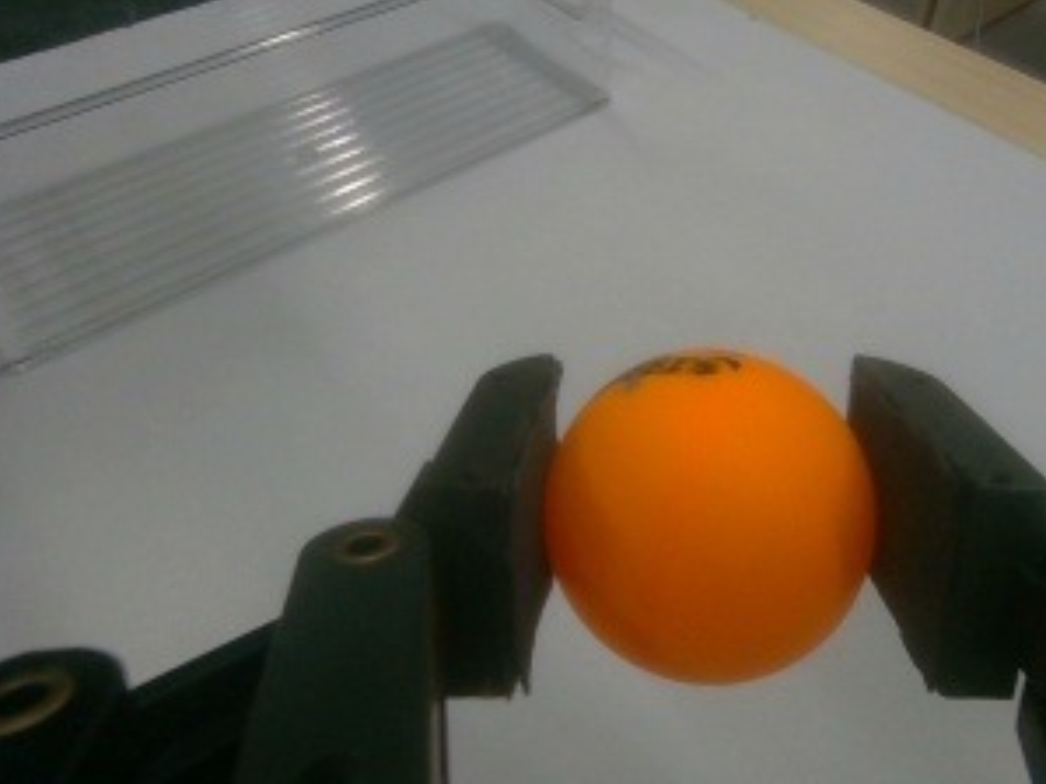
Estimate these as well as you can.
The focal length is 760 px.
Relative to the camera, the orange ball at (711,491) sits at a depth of 7cm.
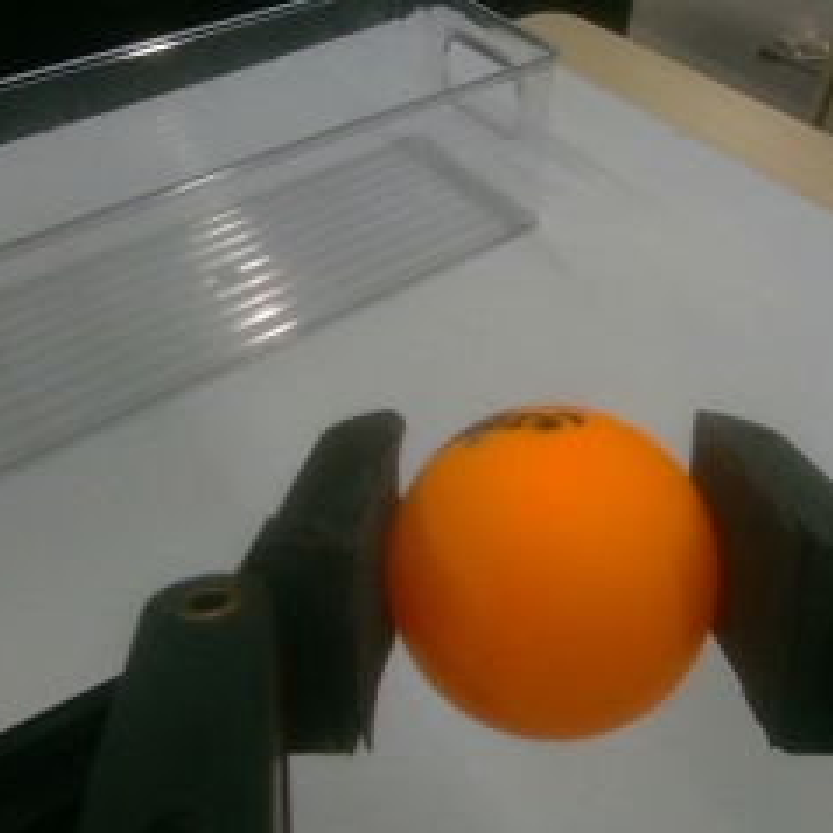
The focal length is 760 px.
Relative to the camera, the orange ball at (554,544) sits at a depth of 7cm.
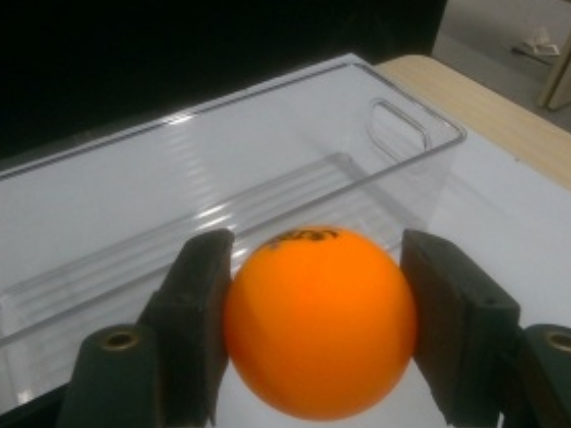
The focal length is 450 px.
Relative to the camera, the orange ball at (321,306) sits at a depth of 7cm.
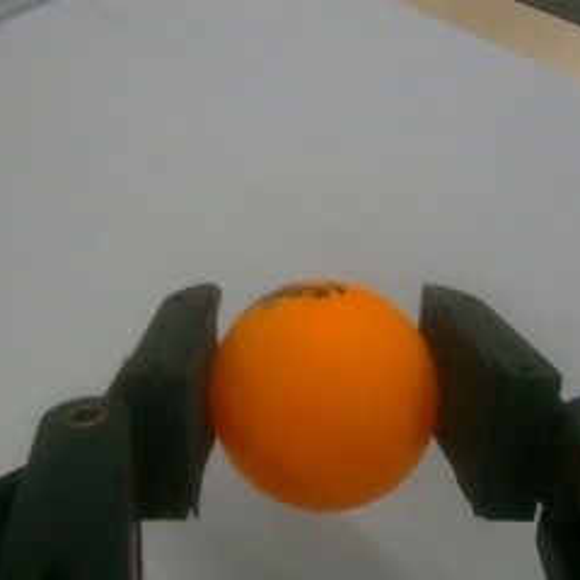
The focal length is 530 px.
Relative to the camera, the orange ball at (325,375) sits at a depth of 7cm.
